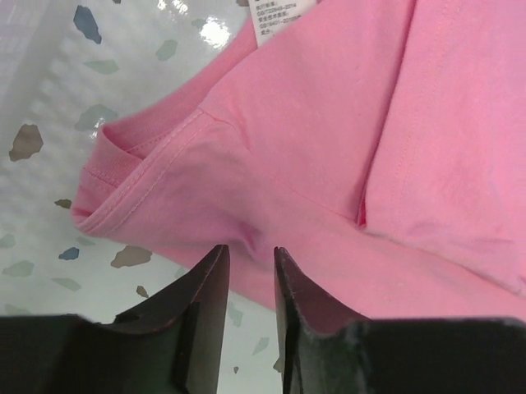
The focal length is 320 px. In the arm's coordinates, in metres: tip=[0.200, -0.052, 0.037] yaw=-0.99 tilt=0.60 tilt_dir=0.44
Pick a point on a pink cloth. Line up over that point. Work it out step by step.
Pink cloth: at (251, 160)
Spot straight below the gripper: (247, 234)
Gap right in the image ≈ 0.001 m
Gap up in the image ≈ 0.040 m
Image right, in the arm's axes = (cos(yaw), sin(yaw)) = (cos(-0.99), sin(-0.99)) = (0.549, -0.836)
Image up, in the arm's axes = (-sin(yaw), cos(yaw)) = (0.836, 0.549)
Move = gap right × image right + gap up × image up = 0.001 × (0.549, -0.836) + 0.040 × (0.836, 0.549) = (0.034, 0.021) m
New position = tip + move = (0.200, -0.052) + (0.034, 0.021) = (0.234, -0.031) m
Length of the move = √(0.034² + 0.021²) = 0.040 m
Already lined up (within 0.02 m)? 0.040 ≥ 0.02, so no
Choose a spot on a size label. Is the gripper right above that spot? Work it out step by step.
Size label: at (273, 16)
Spot straight below the gripper: (247, 234)
Gap right in the image ≈ 0.012 m
Gap up in the image ≈ 0.107 m
Image right, in the arm's axes = (cos(yaw), sin(yaw)) = (cos(-0.99), sin(-0.99)) = (0.549, -0.836)
Image up, in the arm's axes = (-sin(yaw), cos(yaw)) = (0.836, 0.549)
Move = gap right × image right + gap up × image up = 0.012 × (0.549, -0.836) + 0.107 × (0.836, 0.549) = (0.096, 0.049) m
New position = tip + move = (0.200, -0.052) + (0.096, 0.049) = (0.296, -0.003) m
Length of the move = √(0.096² + 0.049²) = 0.108 m
Lined up (within 0.02 m)? 0.108 ≥ 0.02, so no
